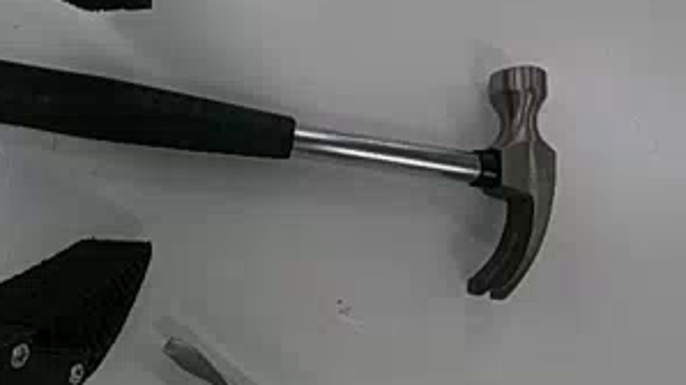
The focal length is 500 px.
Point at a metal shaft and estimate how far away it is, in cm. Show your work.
Pixel: (321, 144)
Endpoints: (294, 137), (483, 169)
Size in the image = sqrt((483 - 294)**2 + (169 - 137)**2) = 192 px
True size ~ 7.8 cm
Depth = focal length * true size / size in the image = 500 * 7.8 / 192 = 20.3 cm
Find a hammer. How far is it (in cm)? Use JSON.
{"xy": [81, 104], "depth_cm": 17.0}
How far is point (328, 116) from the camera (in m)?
0.209
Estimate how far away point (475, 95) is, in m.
0.230
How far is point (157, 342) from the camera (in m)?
0.177
